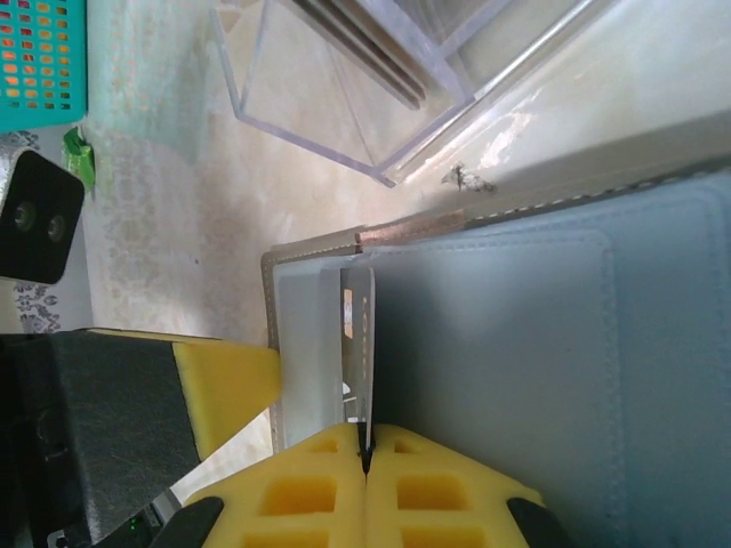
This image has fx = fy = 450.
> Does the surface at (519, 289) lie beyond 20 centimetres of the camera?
no
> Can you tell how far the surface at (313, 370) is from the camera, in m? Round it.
About 0.14 metres from the camera.
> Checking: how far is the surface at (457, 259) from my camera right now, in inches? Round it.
4 inches from the camera.
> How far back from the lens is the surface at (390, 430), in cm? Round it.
About 9 centimetres from the camera.
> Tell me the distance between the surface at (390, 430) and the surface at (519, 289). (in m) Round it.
My estimate is 0.04 metres.
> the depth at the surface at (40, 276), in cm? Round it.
Looks like 16 centimetres.
